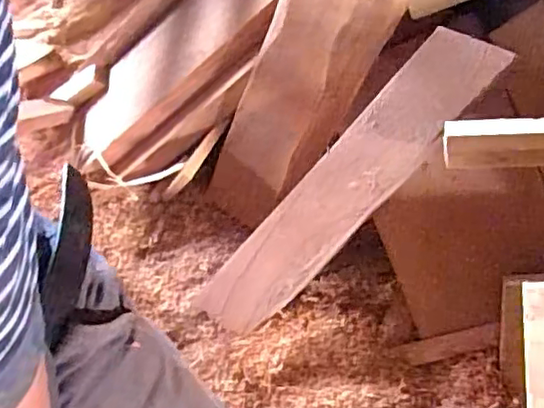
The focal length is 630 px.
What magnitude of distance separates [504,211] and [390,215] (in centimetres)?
21.8

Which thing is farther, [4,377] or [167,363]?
[167,363]

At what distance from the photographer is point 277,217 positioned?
3.689ft

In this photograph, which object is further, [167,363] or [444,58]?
[444,58]

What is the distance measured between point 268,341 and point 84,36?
927 millimetres

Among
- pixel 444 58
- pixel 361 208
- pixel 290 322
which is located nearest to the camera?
pixel 444 58

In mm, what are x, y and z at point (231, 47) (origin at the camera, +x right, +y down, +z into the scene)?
(-74, -295, 1196)

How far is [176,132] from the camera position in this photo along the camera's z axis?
4.237 ft

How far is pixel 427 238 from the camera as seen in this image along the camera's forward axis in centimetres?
114.1

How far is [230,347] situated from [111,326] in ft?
2.303

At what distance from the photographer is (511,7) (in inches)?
39.12

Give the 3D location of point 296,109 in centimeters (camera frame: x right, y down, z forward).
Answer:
(4.6, -17.4, 115.2)

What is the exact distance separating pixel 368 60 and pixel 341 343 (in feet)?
1.700

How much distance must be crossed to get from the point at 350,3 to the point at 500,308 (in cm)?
57.9

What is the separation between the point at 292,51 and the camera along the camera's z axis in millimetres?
1075

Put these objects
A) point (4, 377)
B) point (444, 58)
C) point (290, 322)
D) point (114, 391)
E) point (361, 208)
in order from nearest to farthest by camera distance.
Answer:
point (4, 377) → point (114, 391) → point (444, 58) → point (361, 208) → point (290, 322)

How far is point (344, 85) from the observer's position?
42.30 inches

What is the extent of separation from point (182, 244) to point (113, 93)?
37.0cm

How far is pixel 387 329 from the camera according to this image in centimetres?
115.7

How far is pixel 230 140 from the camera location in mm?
1258

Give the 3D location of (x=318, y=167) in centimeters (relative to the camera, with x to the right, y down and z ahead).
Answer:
(8.0, -6.2, 106.2)

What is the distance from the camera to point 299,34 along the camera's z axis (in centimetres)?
104.8

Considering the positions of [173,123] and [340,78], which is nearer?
[340,78]
